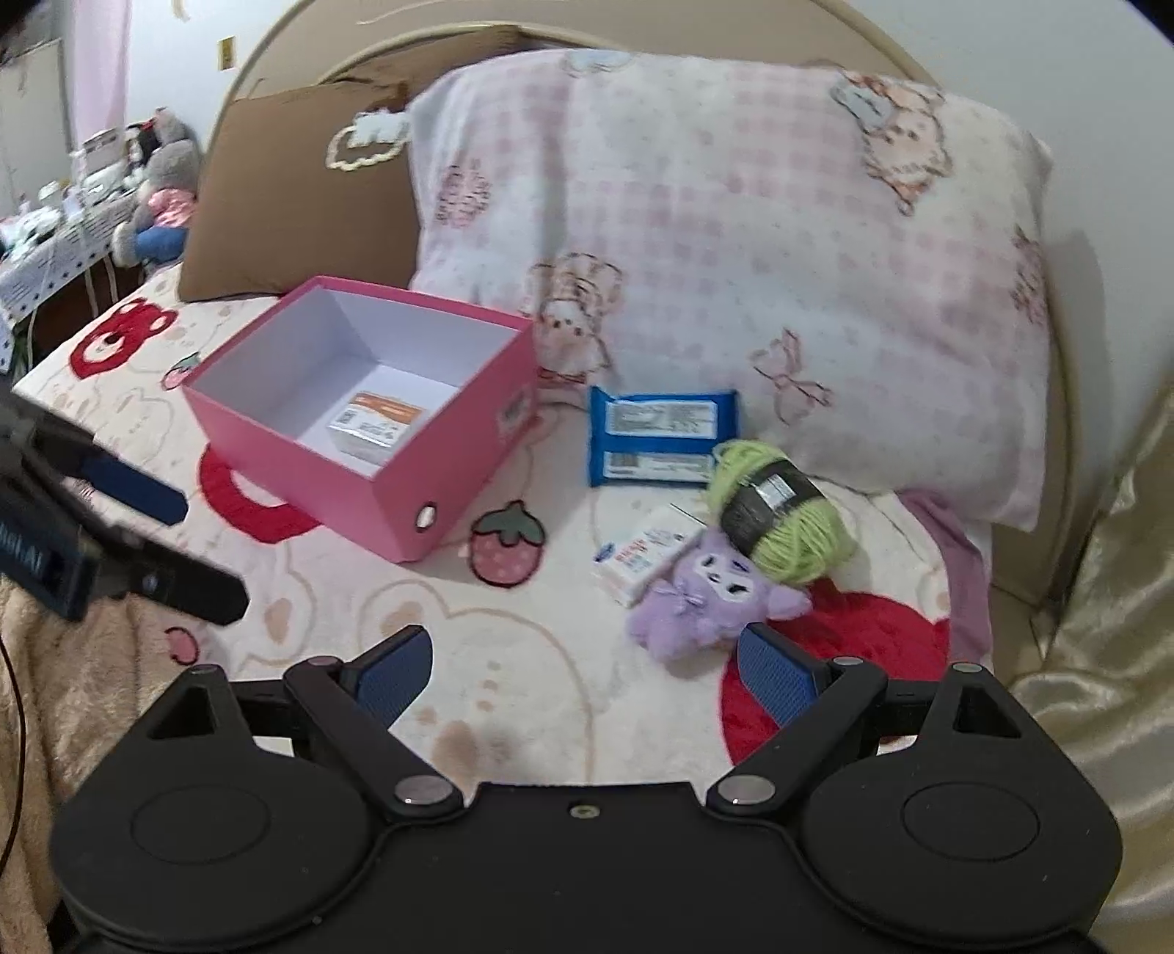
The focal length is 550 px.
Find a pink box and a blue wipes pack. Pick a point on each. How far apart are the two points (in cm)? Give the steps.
Pink box: at (266, 395), depth: about 51.7 cm
Blue wipes pack: at (650, 439), depth: about 45.2 cm
Difference across the image: about 40.7 cm
Depth difference = 51.7 - 45.2 = 6.5 cm
Distance = sqrt(difference across the image^2 + depth difference^2) = sqrt(40.7^2 + 6.5^2) = 41.2 cm
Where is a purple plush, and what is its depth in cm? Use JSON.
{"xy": [715, 591], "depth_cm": 35.1}
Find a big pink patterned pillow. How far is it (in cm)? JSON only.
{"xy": [821, 243], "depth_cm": 38.2}
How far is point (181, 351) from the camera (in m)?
0.634
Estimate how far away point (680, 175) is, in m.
0.410
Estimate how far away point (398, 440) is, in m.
0.460
